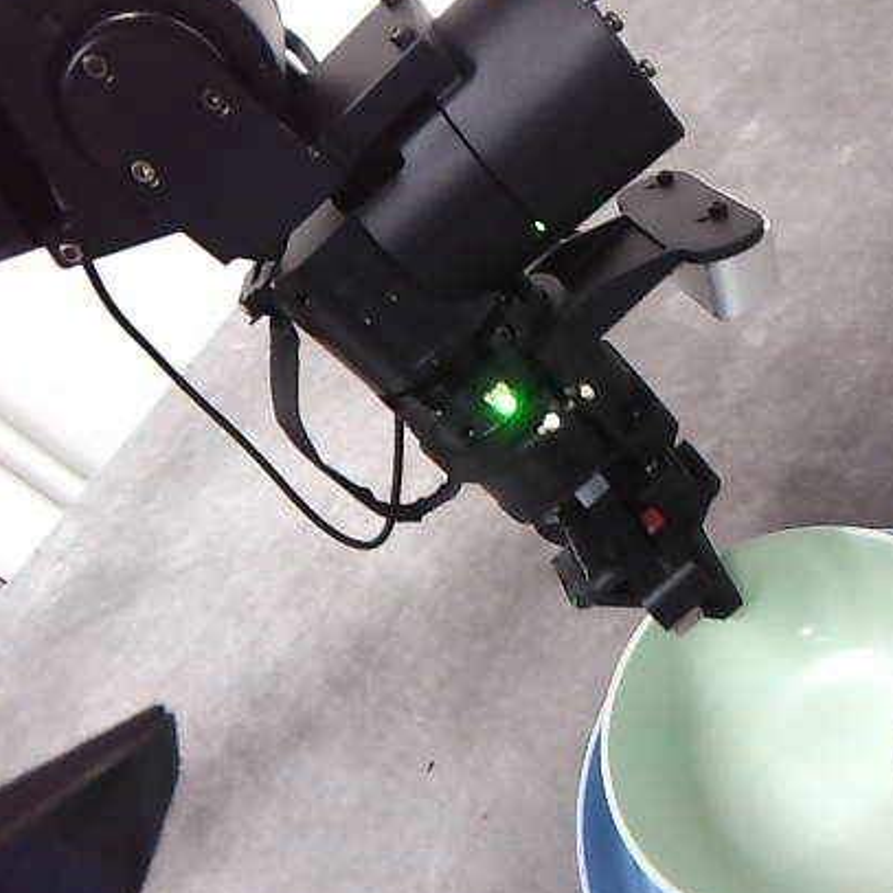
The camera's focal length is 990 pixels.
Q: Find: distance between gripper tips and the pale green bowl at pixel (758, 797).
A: 0.238 meters.
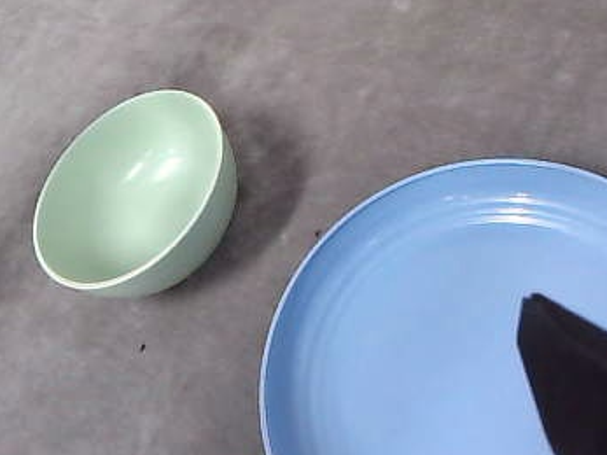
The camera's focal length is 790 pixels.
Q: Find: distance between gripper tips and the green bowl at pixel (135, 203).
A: 0.412 meters.
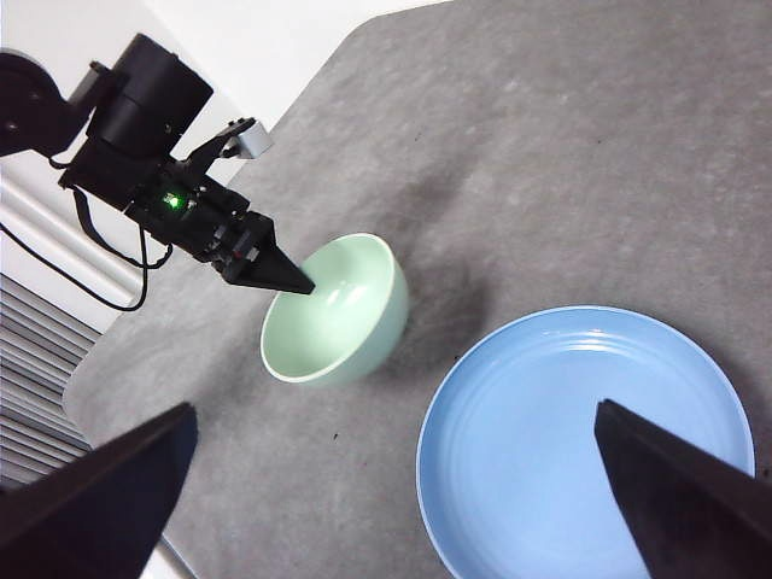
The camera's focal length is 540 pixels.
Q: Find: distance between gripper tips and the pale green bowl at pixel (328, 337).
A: 0.373 meters.
